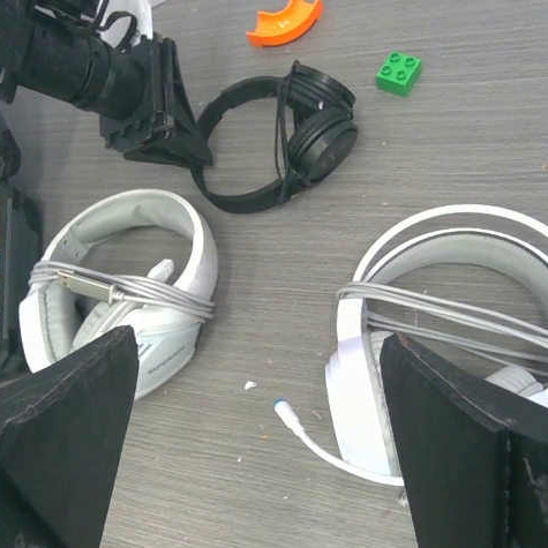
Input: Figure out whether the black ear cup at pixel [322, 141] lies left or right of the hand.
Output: right
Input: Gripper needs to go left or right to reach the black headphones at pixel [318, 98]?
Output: right
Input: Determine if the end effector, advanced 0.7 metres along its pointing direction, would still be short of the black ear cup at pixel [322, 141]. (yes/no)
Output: no
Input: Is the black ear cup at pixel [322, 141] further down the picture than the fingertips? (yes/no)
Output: no
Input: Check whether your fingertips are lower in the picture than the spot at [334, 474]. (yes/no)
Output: no
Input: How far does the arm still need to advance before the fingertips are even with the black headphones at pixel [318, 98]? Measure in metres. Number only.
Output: 0.330
